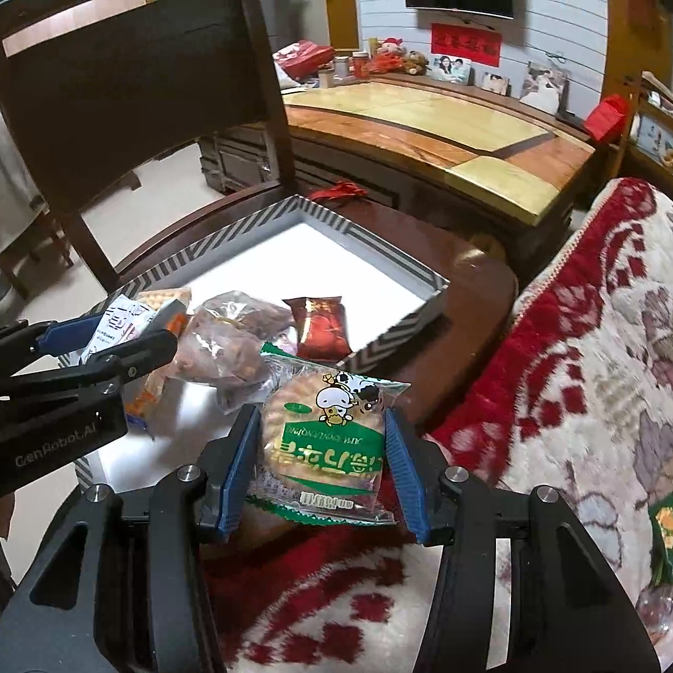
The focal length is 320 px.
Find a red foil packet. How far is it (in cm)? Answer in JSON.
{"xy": [320, 316], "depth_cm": 24.1}
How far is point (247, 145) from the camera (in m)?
0.916
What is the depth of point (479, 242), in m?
0.485
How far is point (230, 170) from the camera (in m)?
1.122
